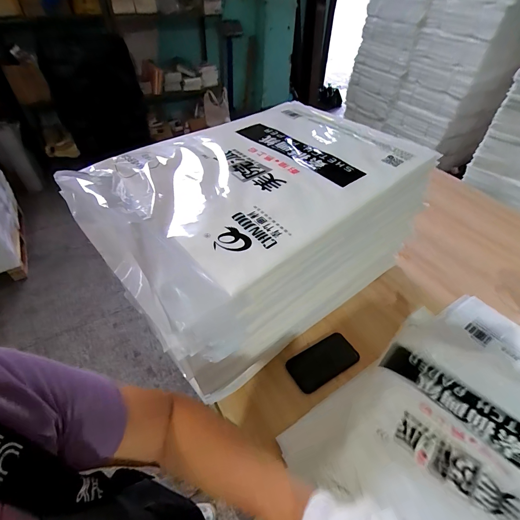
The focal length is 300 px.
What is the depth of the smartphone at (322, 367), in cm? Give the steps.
Edges: (294, 381), (349, 343)
True span across the view ≈ 14.4 cm
Span in pixels = √((349 − 294)² + (381 − 343)²) = 67 px
Distance = focal length × true span / span in pixels = 300 × 14.4 / 67 = 64.5 cm
